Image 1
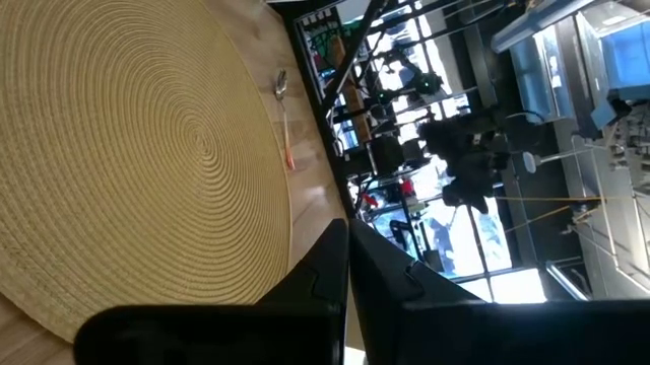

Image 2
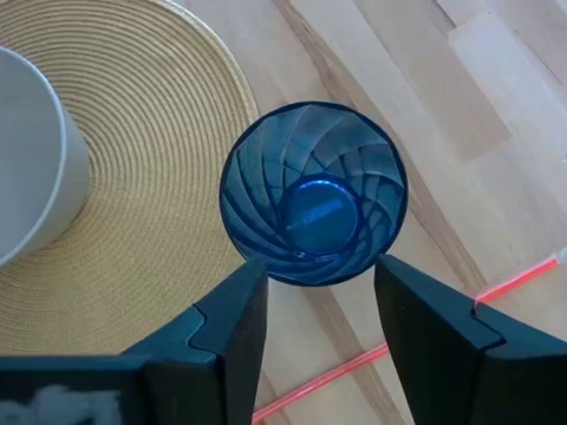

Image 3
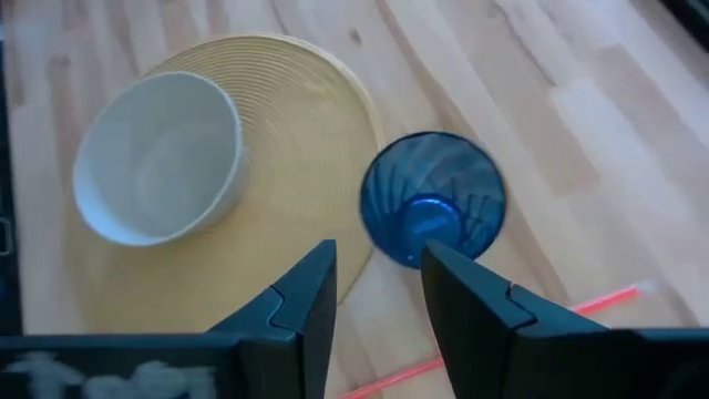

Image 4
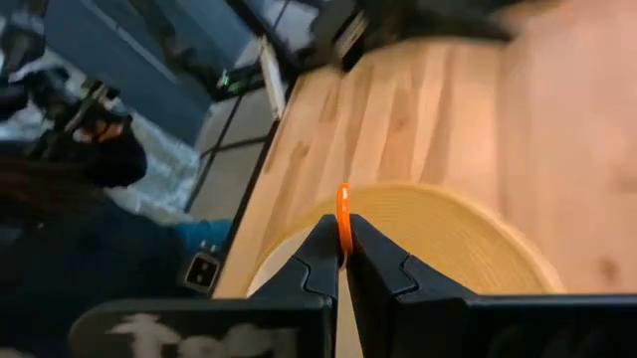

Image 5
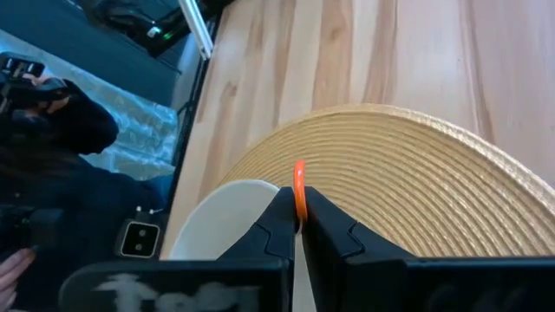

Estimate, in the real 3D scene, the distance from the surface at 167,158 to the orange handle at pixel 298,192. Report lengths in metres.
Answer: ~2.357 m
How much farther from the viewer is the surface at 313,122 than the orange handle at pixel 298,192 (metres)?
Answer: ~0.185 m
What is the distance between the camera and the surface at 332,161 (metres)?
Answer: ~0.250 m
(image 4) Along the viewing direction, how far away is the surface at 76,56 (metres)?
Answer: ~2.061 m
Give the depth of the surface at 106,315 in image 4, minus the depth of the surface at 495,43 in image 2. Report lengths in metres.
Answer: -0.258 m
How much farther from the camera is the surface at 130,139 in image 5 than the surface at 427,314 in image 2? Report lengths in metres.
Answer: 2.030 m
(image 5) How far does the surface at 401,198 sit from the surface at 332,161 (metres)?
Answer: ~0.068 m
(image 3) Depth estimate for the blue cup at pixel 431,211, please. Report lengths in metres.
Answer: ~0.320 m
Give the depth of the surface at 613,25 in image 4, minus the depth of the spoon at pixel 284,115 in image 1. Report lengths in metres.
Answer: -0.198 m
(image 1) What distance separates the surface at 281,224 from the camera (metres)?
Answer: ~0.417 m
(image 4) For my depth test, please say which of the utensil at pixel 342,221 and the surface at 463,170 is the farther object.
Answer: the surface at 463,170
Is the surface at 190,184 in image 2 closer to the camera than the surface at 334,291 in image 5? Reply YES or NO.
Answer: NO
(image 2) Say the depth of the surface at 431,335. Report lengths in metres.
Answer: ~0.076 m
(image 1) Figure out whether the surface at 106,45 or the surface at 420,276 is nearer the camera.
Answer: the surface at 420,276
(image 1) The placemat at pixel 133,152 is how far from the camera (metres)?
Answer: ~0.224 m
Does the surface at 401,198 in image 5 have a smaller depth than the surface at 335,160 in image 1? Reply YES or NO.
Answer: YES
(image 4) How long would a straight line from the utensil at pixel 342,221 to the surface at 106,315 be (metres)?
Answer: ~0.068 m
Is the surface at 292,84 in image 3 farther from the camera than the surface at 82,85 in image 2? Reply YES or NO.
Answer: YES
